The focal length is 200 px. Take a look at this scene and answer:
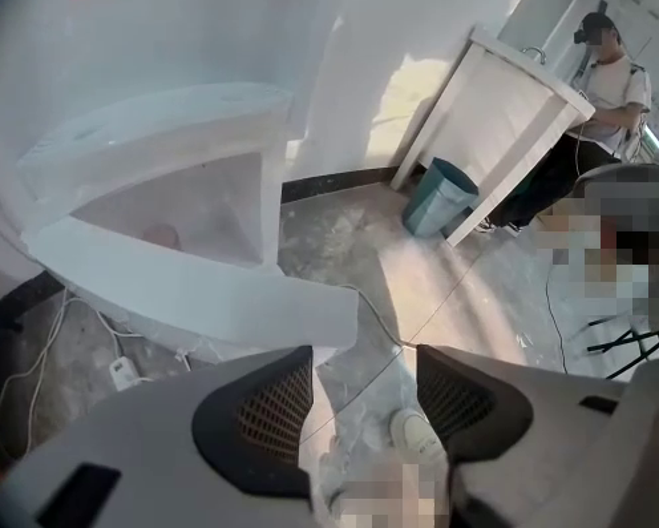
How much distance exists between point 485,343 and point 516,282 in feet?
1.852

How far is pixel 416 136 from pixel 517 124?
452 mm

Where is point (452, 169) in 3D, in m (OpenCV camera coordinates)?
(0.496, -0.391, 0.671)

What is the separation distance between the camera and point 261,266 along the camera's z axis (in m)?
0.479

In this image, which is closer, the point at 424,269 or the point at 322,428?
the point at 322,428

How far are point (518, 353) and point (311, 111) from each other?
1168 mm

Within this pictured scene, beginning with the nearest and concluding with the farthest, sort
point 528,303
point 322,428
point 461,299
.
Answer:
1. point 322,428
2. point 461,299
3. point 528,303

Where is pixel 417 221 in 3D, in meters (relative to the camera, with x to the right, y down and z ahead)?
(0.352, -0.171, 0.737)

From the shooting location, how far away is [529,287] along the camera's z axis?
84.3 centimetres

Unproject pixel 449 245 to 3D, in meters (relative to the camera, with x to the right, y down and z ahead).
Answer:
(0.563, -0.084, 0.831)

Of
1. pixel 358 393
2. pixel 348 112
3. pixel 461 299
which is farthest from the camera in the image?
pixel 461 299

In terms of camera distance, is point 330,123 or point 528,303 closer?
point 330,123

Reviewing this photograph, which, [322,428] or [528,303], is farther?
[528,303]

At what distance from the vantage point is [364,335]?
1.698 ft

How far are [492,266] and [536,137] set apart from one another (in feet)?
2.178

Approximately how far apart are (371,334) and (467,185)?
683mm

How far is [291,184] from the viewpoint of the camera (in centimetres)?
64.9

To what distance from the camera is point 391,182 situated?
953 mm

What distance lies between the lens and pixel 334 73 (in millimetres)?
387

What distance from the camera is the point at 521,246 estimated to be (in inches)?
42.78

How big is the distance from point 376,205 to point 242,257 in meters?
0.616

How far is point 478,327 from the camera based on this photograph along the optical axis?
24.12 inches

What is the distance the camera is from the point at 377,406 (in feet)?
1.385
